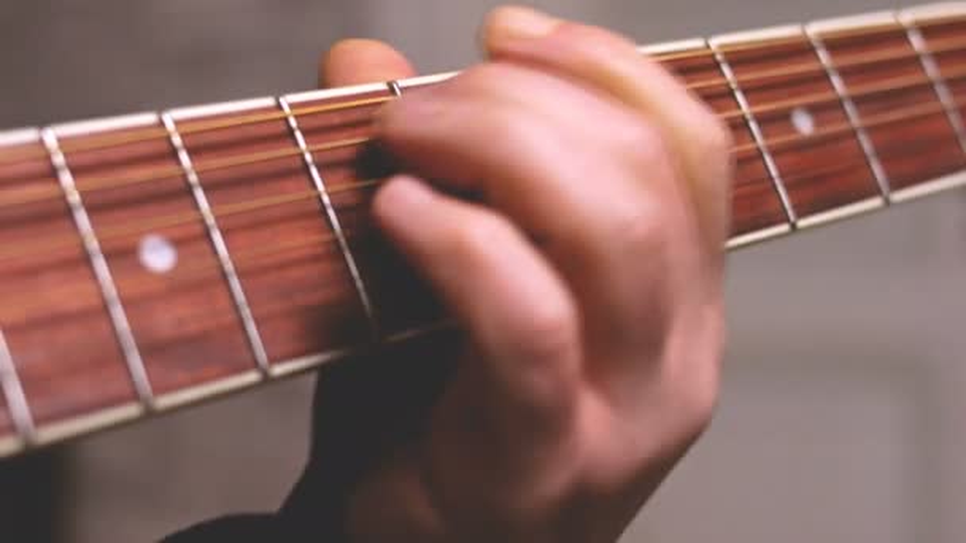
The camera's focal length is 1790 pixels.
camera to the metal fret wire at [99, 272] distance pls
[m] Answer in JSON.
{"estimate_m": 0.312}
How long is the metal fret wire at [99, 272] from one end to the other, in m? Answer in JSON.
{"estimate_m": 0.052}
